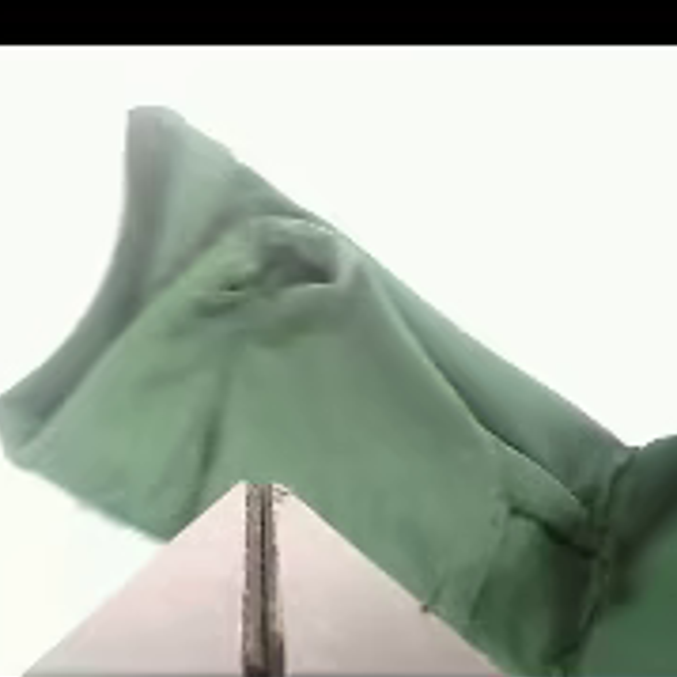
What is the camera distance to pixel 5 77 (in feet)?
1.160

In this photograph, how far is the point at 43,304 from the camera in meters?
0.355

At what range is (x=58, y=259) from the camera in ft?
1.181

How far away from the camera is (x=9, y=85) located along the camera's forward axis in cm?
35.4

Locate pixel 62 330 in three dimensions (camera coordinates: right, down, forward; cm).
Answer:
(-11.1, -0.3, 36.0)

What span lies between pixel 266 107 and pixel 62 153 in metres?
0.102

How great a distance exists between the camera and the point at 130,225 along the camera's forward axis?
1.232 feet

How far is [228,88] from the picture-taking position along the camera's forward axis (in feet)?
1.351

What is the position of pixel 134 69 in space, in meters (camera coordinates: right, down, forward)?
(-0.087, -0.114, 0.386)

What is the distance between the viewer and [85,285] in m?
0.366

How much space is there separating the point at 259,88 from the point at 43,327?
15.1 cm

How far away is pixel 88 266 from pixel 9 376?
2.18 inches

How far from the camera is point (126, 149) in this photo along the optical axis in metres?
0.379

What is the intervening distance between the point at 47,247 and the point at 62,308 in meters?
0.025

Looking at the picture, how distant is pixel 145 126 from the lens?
382 millimetres

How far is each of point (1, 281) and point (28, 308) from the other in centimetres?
1.4

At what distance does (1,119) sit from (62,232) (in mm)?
49

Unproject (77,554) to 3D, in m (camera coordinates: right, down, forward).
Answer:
(-0.104, 0.086, 0.352)
